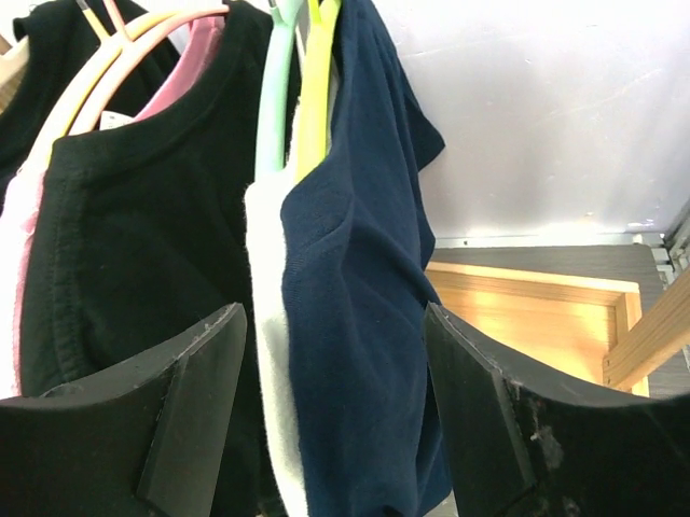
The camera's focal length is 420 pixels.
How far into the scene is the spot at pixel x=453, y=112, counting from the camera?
Estimated at 0.521 m.
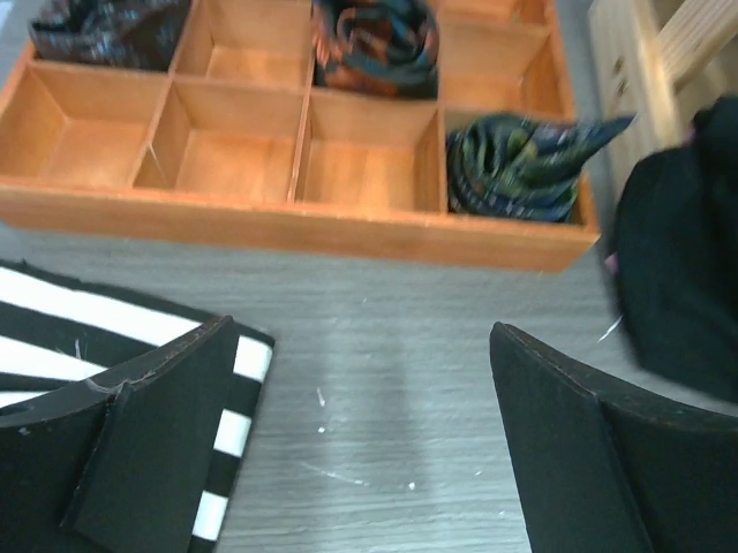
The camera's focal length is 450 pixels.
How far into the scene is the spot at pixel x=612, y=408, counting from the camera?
Estimated at 0.078 m.
